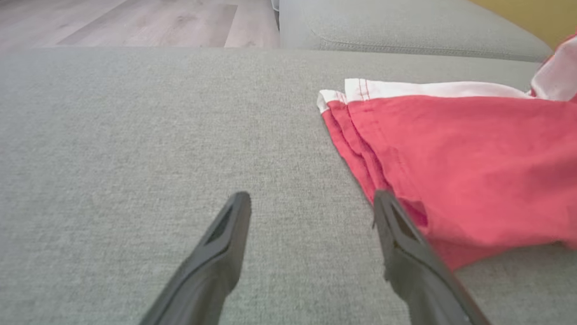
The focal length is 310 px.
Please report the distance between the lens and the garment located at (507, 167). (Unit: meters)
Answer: 0.165 meters
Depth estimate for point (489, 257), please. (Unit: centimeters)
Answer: 14.6 centimeters
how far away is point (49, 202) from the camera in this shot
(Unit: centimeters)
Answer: 16.4 centimeters
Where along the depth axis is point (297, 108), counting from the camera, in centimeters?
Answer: 24.1 centimeters
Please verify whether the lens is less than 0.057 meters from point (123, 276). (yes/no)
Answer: No
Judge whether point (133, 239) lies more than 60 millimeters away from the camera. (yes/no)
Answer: Yes
